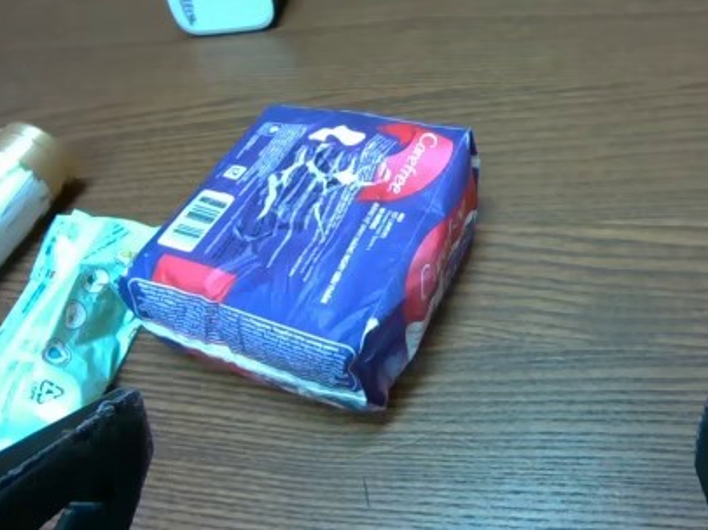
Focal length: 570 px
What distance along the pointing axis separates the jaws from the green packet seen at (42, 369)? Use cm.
around 11.1 cm
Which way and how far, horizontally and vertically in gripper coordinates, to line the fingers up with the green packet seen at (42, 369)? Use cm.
left 15.6 cm and down 8.4 cm
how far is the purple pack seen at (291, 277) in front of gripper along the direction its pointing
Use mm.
around 114 mm
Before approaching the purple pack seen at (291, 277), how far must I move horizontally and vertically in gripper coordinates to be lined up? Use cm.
left 4.9 cm and down 4.1 cm
